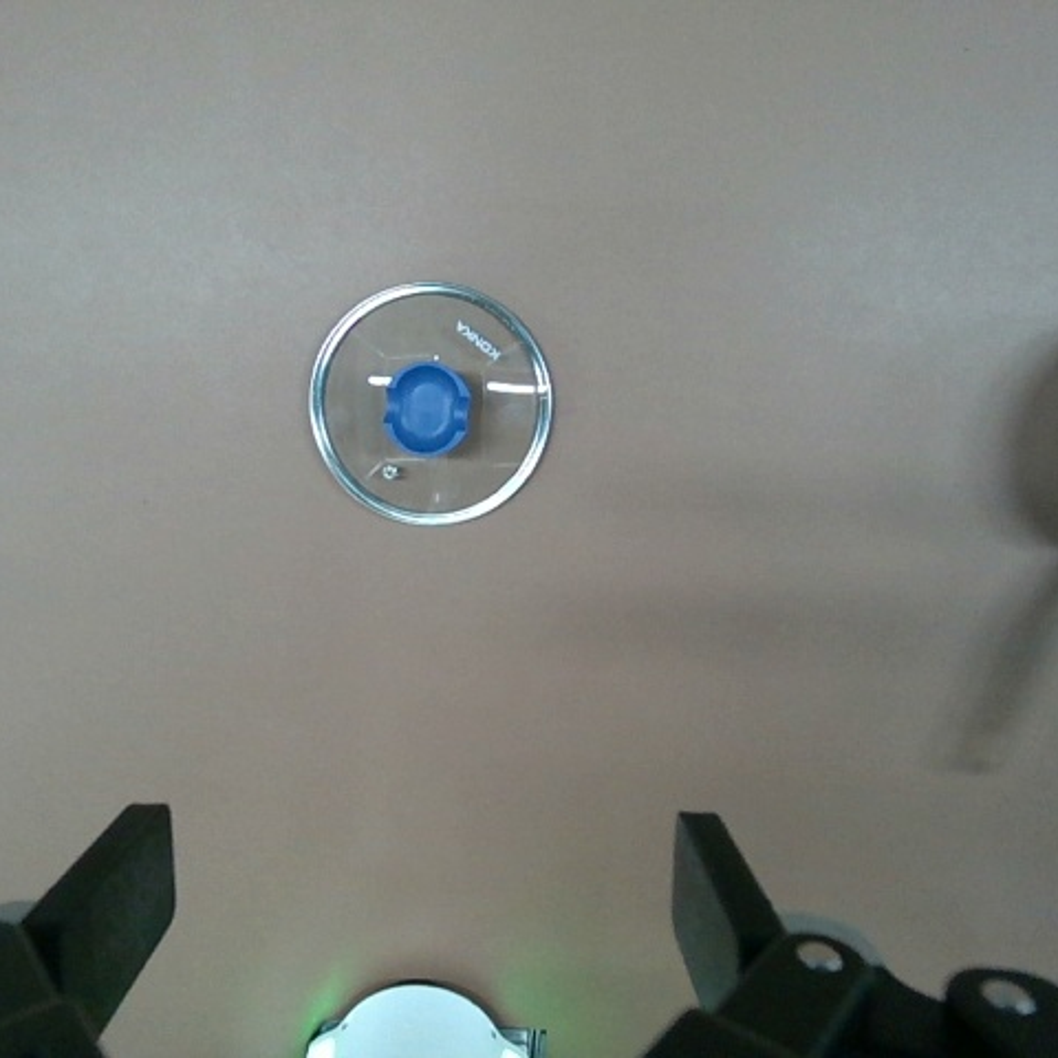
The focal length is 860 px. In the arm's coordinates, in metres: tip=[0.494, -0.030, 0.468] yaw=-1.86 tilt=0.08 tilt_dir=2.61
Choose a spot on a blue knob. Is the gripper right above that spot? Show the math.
Blue knob: pixel (430, 397)
Spot straight below the gripper: (477, 514)
Gap right in the picture ≈ -0.028 m
Gap up in the picture ≈ 0.086 m
Picture right, in the arm's axes = (cos(yaw), sin(yaw)) = (cos(-1.86), sin(-1.86)) = (-0.285, -0.958)
Picture up, in the arm's axes = (-sin(yaw), cos(yaw)) = (0.958, -0.285)
Move = gap right × picture right + gap up × picture up = -0.028 × (-0.285, -0.958) + 0.086 × (0.958, -0.285) = (0.090, 0.002) m
Goal = tip + move = (0.494, -0.030) + (0.090, 0.002) = (0.584, -0.028) m
Distance to move = √(0.090² + 0.002²) = 0.090 m
Lined up (within 0.02 m)? 0.090 ≥ 0.02, so no
